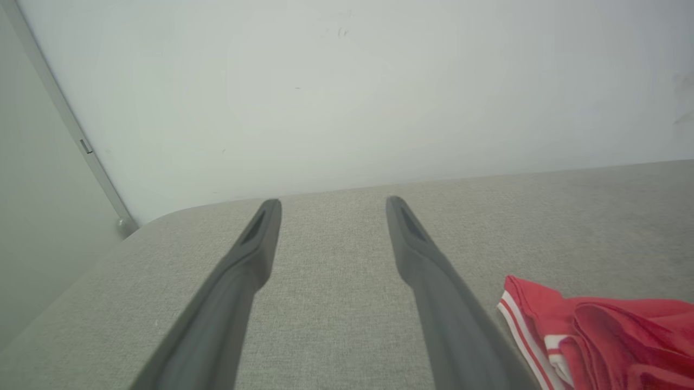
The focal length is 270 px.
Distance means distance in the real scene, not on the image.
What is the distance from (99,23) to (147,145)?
274mm

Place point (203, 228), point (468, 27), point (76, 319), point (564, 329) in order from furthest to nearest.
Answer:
point (468, 27) → point (203, 228) → point (76, 319) → point (564, 329)

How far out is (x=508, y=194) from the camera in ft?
1.237

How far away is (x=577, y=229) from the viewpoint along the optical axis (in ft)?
0.946

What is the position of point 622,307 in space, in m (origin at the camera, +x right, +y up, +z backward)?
(0.169, -0.075, -0.152)

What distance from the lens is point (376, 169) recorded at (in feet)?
2.110

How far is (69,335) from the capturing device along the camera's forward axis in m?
0.253

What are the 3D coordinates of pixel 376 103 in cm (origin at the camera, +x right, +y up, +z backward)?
(6.6, 18.1, -57.4)

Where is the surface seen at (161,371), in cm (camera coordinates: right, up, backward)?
(-3.7, -3.7, -5.0)

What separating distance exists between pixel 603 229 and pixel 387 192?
0.269m

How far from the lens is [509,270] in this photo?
0.822 feet

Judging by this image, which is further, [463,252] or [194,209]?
[194,209]

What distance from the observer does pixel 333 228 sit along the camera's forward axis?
0.352 m

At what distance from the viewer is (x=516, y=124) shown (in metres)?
0.580

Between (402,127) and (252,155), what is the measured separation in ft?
1.196

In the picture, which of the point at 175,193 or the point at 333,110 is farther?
the point at 175,193

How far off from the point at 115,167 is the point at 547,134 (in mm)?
1083

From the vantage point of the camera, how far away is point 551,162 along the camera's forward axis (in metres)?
0.615

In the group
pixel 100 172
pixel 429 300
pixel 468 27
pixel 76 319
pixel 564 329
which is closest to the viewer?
pixel 429 300

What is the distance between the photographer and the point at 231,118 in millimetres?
607

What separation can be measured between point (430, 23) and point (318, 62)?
0.759ft

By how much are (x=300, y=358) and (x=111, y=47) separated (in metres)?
0.730

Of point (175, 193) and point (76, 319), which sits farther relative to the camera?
point (175, 193)
